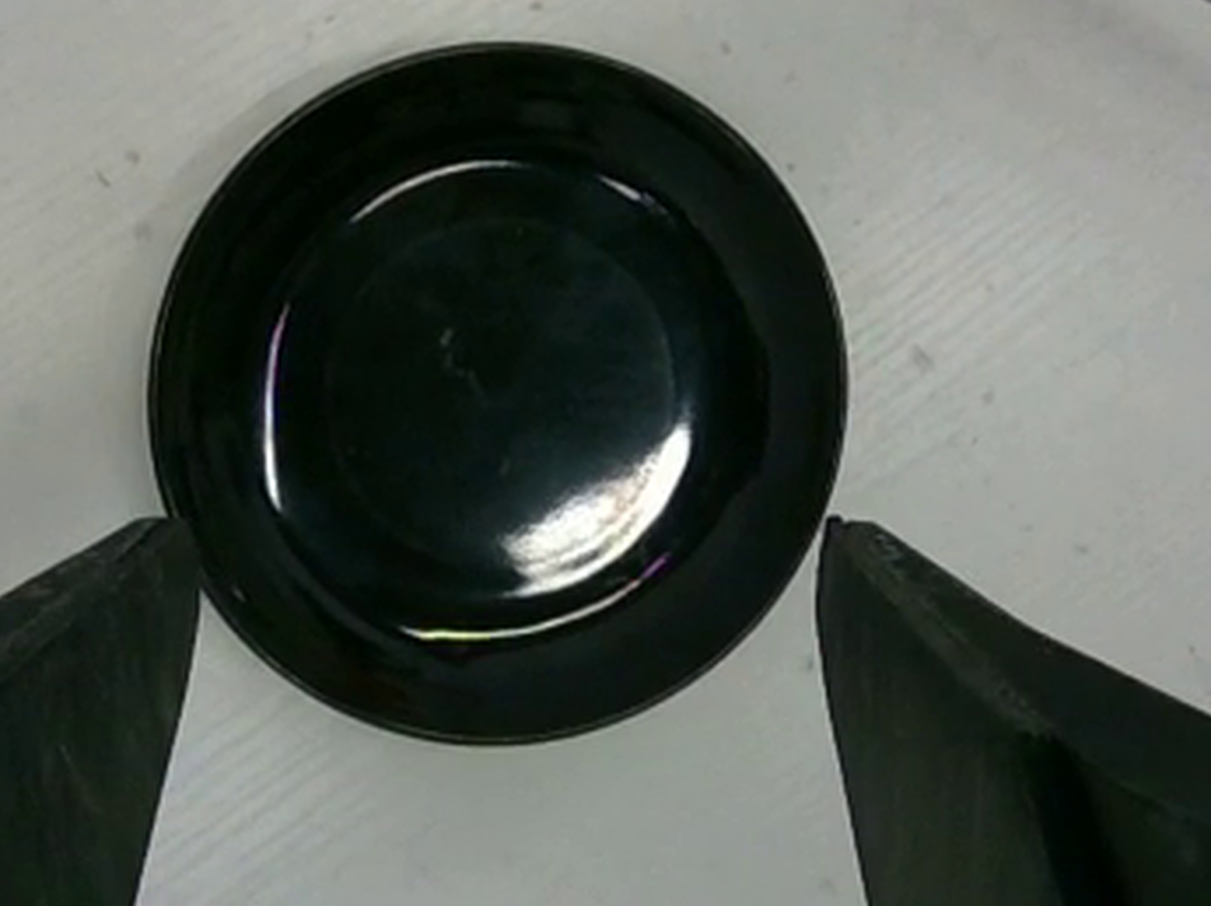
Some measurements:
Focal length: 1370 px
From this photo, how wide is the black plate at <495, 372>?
147 millimetres.
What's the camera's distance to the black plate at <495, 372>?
299 millimetres.
